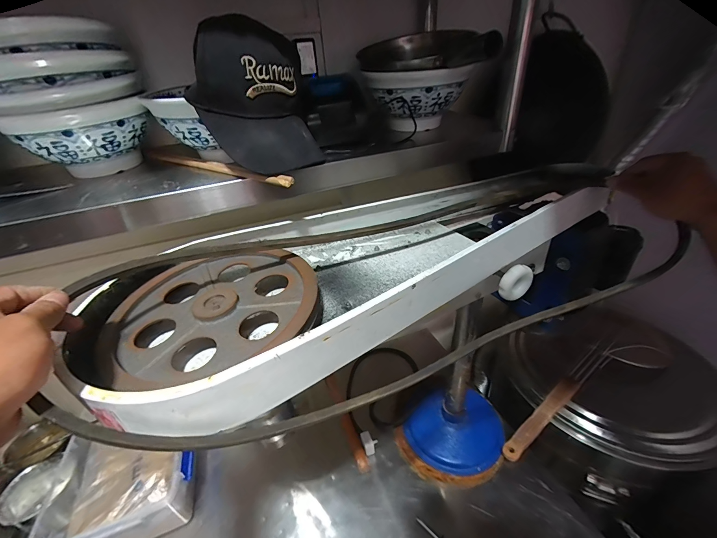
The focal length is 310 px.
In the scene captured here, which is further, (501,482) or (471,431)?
(471,431)

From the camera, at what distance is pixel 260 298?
0.367 meters

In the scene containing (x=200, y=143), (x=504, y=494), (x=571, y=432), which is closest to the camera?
(x=200, y=143)

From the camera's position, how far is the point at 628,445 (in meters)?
0.686

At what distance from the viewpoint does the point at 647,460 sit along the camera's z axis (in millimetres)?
672

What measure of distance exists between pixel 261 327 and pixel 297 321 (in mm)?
75

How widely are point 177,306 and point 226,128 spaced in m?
0.230

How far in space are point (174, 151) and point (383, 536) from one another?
834mm

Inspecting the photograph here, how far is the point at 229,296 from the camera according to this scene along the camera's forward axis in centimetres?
36.4

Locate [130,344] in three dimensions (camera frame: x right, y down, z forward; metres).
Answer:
(-0.239, 0.079, 0.328)

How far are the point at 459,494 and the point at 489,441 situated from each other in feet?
0.467

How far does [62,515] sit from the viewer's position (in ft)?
2.228

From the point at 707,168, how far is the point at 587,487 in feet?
2.557

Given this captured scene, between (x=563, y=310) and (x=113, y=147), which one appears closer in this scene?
(x=563, y=310)

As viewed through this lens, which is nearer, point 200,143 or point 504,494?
point 200,143

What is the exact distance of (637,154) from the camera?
0.913 meters

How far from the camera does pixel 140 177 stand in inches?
21.62

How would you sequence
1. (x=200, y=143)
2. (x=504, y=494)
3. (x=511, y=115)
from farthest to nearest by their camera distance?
(x=504, y=494) > (x=511, y=115) > (x=200, y=143)

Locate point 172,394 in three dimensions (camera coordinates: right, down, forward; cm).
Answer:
(-14.1, 9.5, 23.8)

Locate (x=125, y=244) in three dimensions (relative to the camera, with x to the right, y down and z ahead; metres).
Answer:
(-0.545, -0.057, 0.733)

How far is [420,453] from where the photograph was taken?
0.745 meters

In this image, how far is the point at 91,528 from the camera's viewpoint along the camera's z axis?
1.895 ft

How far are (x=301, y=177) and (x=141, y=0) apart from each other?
397 millimetres
